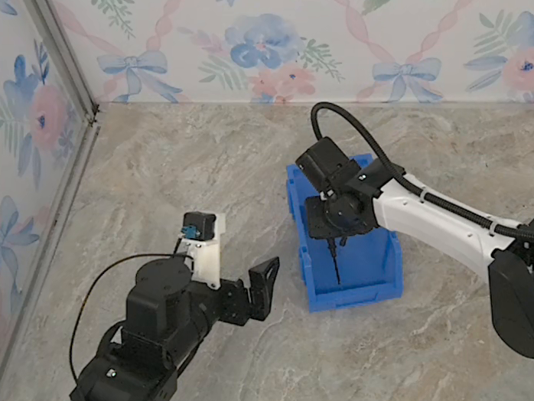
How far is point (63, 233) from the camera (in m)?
1.04
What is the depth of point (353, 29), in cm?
111.1
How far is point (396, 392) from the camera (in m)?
0.86
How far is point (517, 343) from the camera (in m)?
0.61
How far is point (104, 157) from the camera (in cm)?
114.8
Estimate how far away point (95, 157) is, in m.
1.15
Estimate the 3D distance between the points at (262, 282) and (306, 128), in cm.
54.6
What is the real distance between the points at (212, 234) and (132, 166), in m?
0.52
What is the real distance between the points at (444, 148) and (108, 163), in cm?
67.4
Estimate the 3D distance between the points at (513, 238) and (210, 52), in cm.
76.9
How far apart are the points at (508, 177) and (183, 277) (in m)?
0.72
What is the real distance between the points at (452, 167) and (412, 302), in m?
0.31
